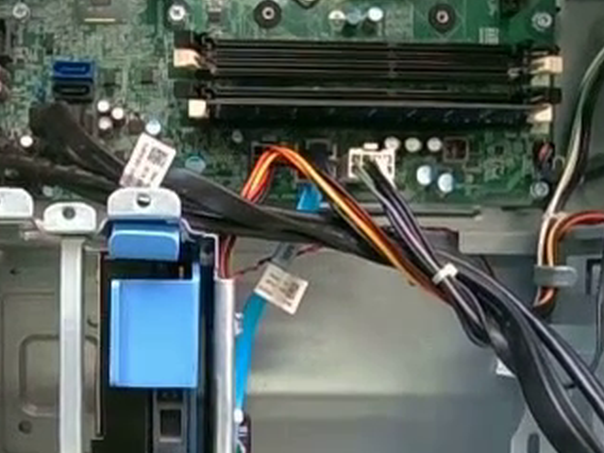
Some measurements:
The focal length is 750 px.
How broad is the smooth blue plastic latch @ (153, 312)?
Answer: 0.022 meters.
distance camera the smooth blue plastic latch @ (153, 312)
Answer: 0.181 meters.
